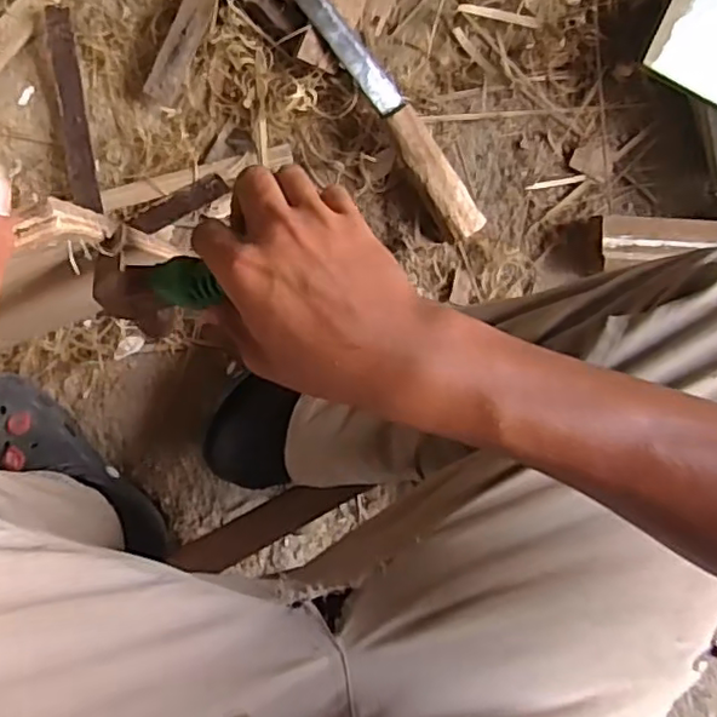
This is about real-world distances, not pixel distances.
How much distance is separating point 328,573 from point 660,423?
0.750ft

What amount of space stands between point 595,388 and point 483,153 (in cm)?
49.5

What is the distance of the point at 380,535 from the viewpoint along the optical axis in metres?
0.470

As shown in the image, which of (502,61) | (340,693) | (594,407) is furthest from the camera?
(502,61)

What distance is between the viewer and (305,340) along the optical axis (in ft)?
1.027

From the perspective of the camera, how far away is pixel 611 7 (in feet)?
2.312

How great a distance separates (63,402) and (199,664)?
16.39 inches

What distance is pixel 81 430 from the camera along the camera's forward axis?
2.415 ft

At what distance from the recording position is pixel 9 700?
0.363 meters

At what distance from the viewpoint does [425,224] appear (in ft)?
2.412

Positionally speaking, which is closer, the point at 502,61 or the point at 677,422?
the point at 677,422

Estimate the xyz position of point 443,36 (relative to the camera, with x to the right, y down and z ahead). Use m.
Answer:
(0.091, -0.347, 0.711)

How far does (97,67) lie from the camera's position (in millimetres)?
681

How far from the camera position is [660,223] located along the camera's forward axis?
28.68 inches

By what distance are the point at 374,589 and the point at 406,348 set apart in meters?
0.195

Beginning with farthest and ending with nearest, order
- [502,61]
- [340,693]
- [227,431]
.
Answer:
[502,61]
[227,431]
[340,693]

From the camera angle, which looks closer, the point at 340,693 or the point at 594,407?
the point at 594,407

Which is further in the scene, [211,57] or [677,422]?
[211,57]

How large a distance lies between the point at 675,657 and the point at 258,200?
1.196ft

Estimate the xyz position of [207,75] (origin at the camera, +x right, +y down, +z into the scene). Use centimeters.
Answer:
(-16.0, -30.0, 69.1)

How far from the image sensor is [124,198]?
2.337ft

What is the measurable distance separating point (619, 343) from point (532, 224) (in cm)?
30.8

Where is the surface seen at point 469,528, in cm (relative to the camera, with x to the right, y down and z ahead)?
(6.4, 9.6, 45.2)
